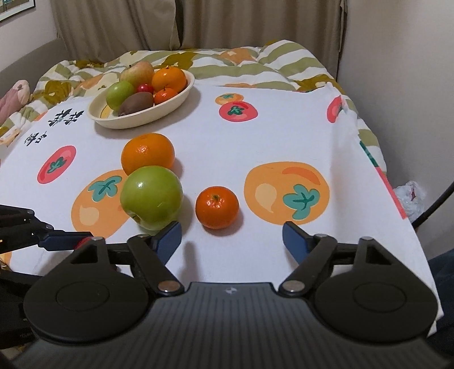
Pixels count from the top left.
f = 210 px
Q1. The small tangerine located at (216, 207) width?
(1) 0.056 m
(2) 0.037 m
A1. 2

